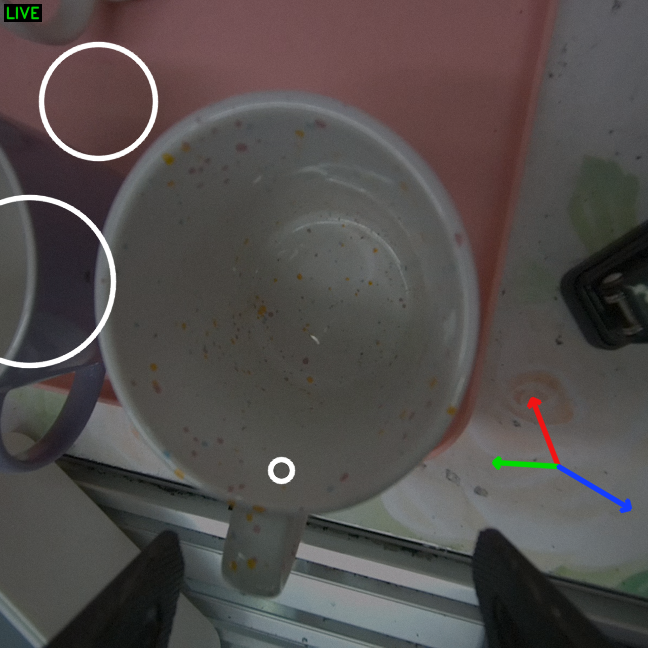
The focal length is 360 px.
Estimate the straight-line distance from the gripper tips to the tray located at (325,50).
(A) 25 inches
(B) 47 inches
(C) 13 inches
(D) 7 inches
D
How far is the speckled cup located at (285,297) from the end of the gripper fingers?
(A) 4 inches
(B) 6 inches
A
